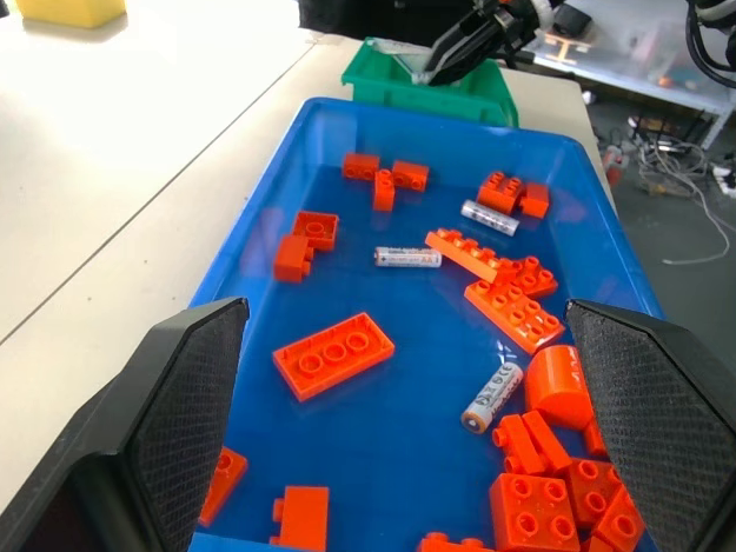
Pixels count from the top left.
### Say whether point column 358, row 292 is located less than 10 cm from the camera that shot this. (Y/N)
N.

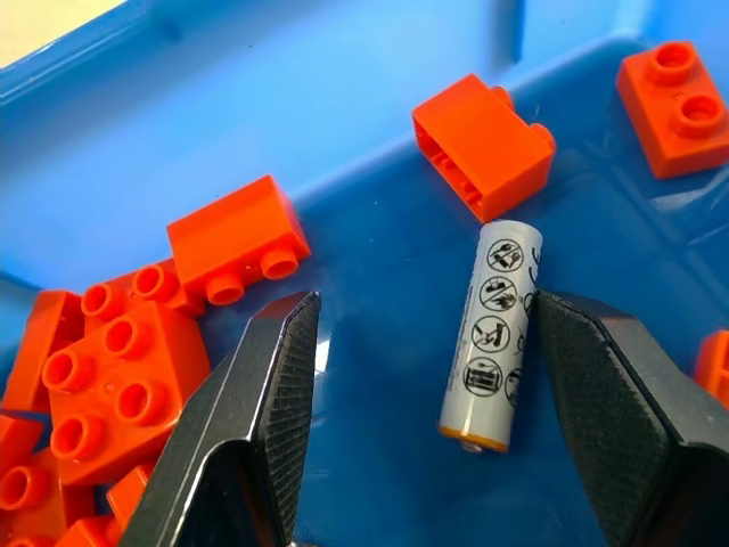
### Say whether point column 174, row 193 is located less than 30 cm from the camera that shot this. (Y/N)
Y.

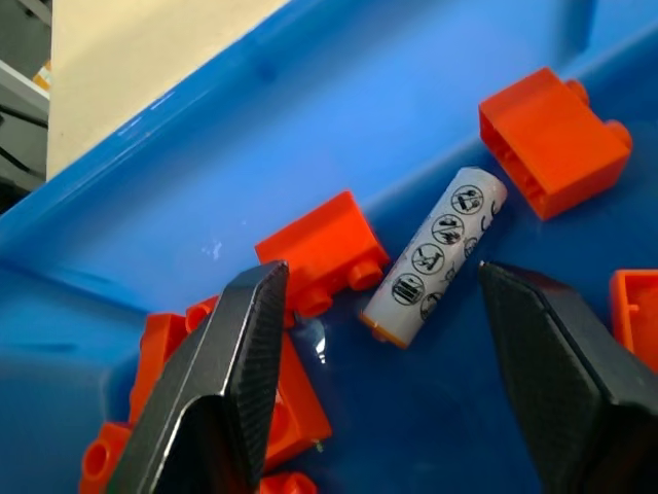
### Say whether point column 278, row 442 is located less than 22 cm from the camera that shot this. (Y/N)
Y.

